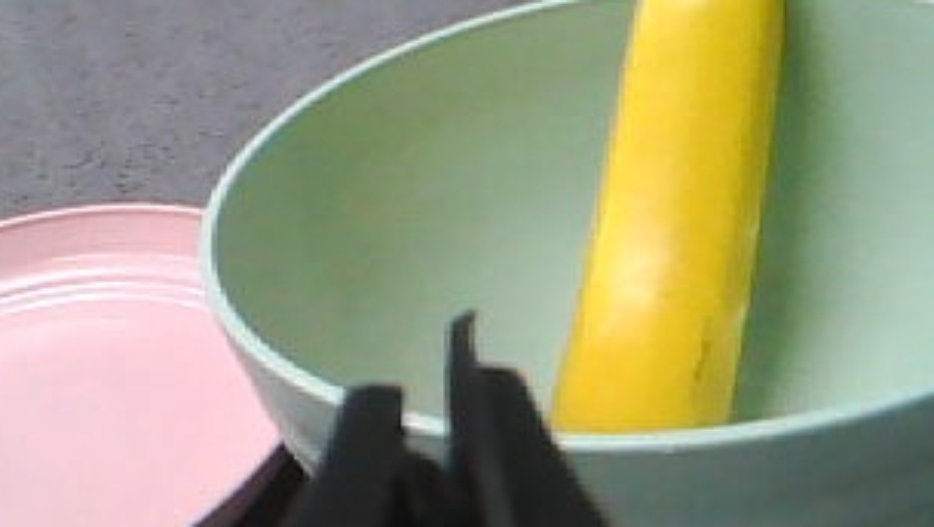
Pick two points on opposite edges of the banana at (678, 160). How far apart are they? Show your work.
Physical span ≈ 4.0 cm
Endpoints: (610, 149), (771, 176)
Span in pixels = √((771 − 610)² + (176 − 149)²) = 163 px
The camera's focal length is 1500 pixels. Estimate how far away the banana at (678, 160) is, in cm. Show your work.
Distance = focal length × physical span / span in pixels = 1500 × 4.0 / 163 = 36.8 cm
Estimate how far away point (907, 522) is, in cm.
25.9
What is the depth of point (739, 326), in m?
0.36
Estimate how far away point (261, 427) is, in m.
0.41
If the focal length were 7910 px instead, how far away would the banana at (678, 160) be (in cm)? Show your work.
Distance = focal length × physical span / span in pixels = 7910 × 4.0 / 163 = 194.1 cm
